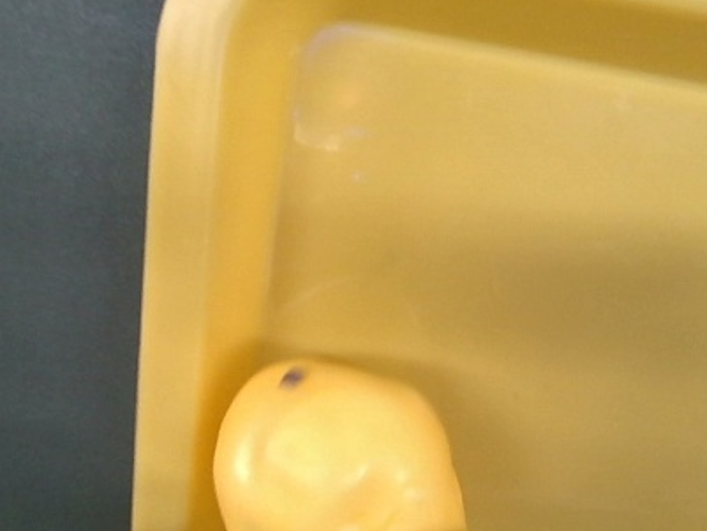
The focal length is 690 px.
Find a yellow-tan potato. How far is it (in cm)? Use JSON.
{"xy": [337, 512], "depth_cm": 14.7}
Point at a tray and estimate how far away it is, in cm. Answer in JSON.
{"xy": [633, 276], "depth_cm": 17.7}
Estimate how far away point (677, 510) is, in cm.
20.0
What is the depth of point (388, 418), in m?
0.15
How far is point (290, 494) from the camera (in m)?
0.15
